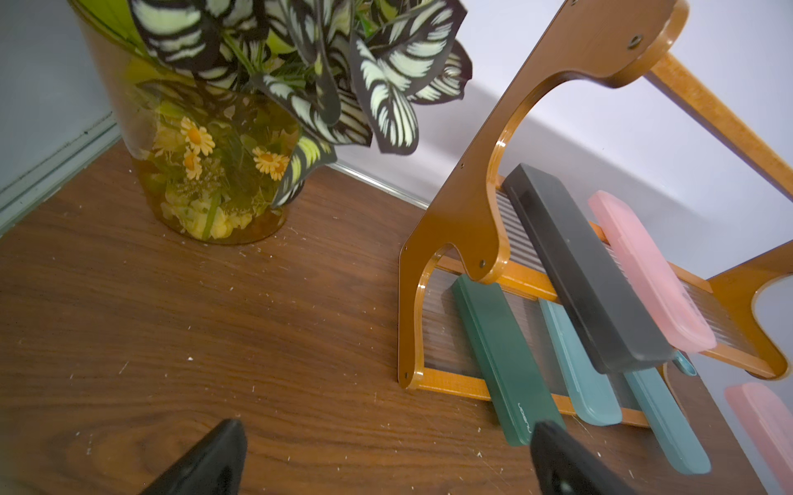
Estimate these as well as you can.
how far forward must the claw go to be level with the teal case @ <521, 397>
The teal case @ <521, 397> is 0.149 meters ahead.
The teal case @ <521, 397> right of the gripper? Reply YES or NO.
YES
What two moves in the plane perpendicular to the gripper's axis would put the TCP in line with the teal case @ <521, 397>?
Shift 0.136 meters right and 0.167 meters down.
